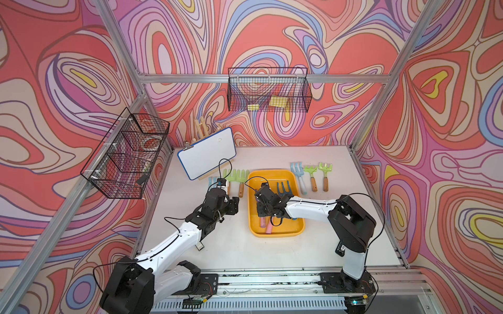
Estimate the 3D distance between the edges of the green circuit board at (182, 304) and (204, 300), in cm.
8.7
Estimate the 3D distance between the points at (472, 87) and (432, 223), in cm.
47.2
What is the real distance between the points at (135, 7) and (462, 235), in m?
1.38
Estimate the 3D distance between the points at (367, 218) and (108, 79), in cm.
101.6
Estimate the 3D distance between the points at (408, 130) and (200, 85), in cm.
97.4
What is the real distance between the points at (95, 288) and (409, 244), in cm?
124.3
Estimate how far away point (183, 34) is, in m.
0.79
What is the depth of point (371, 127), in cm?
108.3
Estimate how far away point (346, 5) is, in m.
0.73
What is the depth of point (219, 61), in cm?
87.9
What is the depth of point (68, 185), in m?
0.59
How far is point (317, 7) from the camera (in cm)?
73.5
